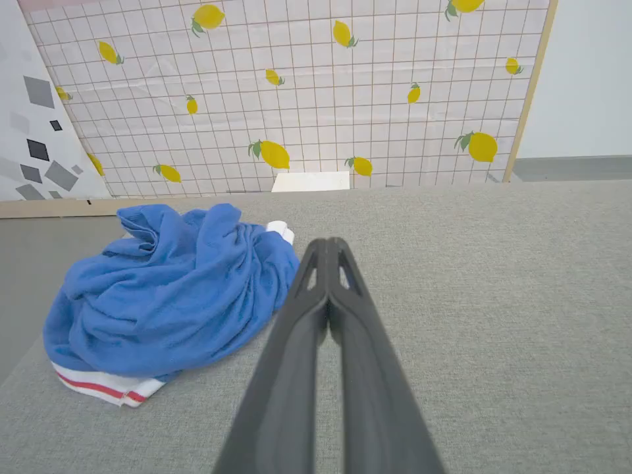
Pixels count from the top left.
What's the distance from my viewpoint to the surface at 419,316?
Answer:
0.26 m.
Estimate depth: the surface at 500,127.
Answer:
0.81 m.
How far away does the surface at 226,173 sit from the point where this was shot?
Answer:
0.94 m.
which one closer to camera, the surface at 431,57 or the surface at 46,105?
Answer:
The surface at 431,57.
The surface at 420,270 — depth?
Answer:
0.30 m.
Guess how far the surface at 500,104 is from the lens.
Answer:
0.78 m.
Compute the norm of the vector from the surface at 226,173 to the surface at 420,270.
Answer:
0.77 m.
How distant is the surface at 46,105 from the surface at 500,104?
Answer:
1.18 m.
